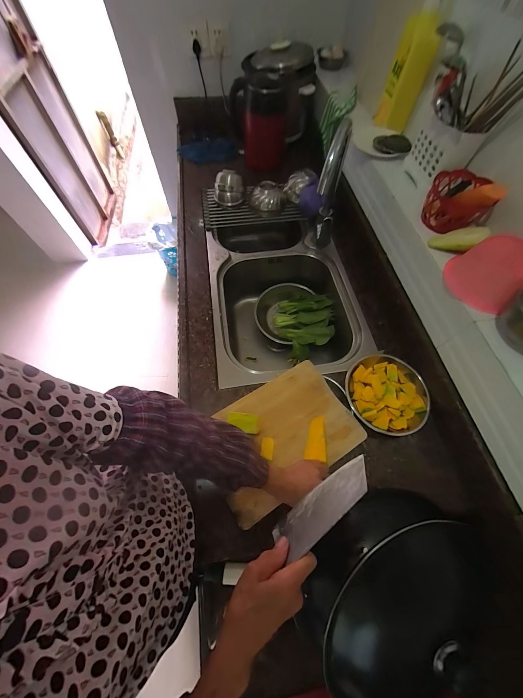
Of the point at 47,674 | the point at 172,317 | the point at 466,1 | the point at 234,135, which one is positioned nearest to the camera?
the point at 47,674

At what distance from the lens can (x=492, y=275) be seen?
448mm

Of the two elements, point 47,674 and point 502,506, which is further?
point 502,506

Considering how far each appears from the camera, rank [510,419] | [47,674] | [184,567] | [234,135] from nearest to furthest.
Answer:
[47,674]
[184,567]
[510,419]
[234,135]

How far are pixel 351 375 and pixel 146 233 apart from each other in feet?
6.124

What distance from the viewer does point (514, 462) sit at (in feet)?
1.410

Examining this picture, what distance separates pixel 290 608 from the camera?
0.275m

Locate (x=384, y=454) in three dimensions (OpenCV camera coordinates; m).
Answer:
(0.267, 0.228, 0.545)

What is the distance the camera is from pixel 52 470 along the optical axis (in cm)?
20.3

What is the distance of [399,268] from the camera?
64.6 centimetres

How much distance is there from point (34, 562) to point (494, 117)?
2.862 ft

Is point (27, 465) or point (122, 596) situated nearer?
point (27, 465)

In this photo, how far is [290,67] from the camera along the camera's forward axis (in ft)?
2.690

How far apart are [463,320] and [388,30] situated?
1.088m

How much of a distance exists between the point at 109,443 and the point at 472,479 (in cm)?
61.7

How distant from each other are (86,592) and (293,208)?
3.208ft

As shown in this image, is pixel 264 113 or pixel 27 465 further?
pixel 264 113

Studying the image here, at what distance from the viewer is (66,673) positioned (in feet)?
0.593

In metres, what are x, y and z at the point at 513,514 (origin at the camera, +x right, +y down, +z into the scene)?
(0.427, 0.281, 0.426)

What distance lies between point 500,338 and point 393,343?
211 mm

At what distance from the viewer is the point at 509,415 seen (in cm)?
43.7

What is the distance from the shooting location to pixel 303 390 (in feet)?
1.933

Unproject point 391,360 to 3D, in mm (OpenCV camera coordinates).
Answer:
(314, 27, 604)
